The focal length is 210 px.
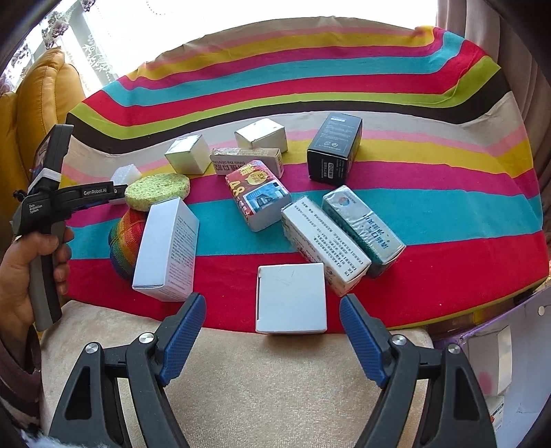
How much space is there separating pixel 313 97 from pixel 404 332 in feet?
1.210

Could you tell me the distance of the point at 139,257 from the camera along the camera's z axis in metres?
0.150

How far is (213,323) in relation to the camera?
0.155m

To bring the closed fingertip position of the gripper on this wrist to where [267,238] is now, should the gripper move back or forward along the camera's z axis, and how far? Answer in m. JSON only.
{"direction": "forward", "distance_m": 0.055}

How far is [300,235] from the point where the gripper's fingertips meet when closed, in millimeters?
47

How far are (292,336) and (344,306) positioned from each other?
5.3 cm

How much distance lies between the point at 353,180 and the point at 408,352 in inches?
6.92

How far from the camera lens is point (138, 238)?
0.175 m

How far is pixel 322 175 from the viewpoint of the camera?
19.4cm

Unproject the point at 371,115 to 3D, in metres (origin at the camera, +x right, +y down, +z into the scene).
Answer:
(0.152, -0.187, 0.257)

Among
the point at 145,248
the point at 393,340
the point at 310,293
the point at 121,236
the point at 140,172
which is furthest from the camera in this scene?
the point at 140,172

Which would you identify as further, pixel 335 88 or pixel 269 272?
pixel 335 88

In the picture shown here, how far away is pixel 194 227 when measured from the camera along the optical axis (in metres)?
0.195

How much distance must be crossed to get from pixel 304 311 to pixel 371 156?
194 millimetres

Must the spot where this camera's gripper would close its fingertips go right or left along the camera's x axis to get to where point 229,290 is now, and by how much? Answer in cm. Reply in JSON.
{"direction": "left", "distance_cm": 3.6}

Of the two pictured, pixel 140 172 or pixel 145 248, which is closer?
pixel 145 248

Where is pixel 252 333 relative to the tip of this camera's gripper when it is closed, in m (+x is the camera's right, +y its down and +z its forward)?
(-0.015, 0.034, 0.018)

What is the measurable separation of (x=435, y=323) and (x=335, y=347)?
92 millimetres

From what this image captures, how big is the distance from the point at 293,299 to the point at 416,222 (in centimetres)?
14.1

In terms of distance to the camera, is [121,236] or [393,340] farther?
[121,236]

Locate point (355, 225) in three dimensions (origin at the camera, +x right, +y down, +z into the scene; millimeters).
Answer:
(58, -9, 140)

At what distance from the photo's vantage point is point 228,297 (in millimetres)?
165

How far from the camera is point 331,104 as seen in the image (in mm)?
289

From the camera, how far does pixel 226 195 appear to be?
21.9 cm

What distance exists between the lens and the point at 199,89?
0.383 metres

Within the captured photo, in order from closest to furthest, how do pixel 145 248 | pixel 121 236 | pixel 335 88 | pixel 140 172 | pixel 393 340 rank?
pixel 393 340, pixel 145 248, pixel 121 236, pixel 140 172, pixel 335 88

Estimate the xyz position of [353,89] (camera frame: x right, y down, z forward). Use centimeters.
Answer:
(15.6, -28.5, 31.0)
